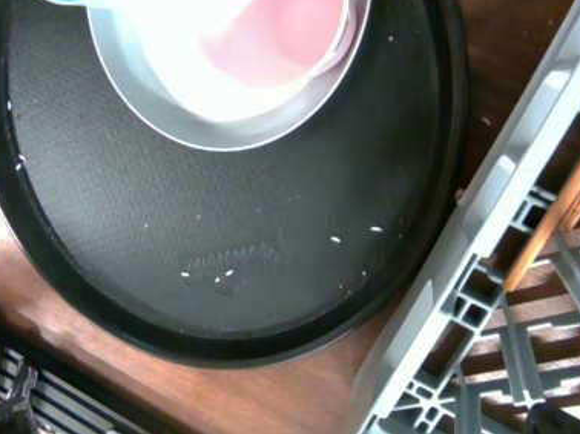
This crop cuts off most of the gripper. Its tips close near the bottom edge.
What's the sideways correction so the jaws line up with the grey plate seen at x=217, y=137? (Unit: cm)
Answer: 3.8 cm left
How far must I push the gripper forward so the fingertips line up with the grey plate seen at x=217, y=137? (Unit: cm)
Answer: About 25.8 cm
